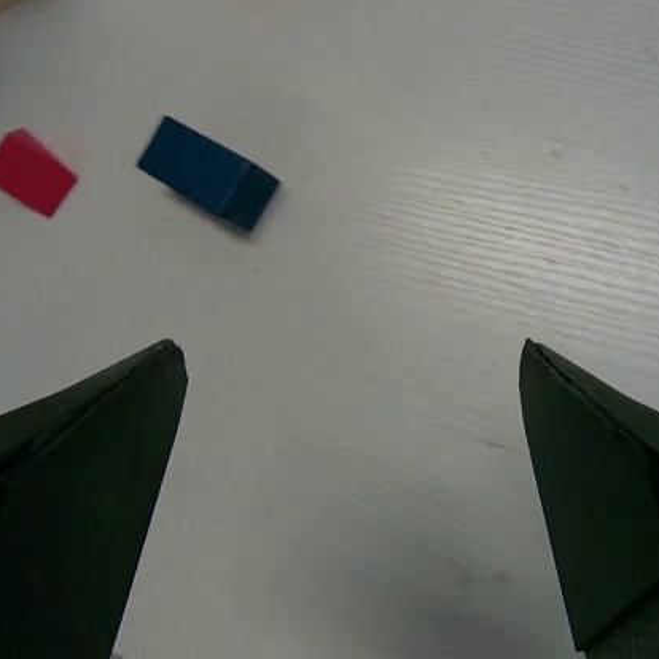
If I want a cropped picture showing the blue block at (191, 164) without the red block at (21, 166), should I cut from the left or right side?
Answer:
left
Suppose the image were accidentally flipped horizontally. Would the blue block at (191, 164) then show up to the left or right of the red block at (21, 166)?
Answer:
left
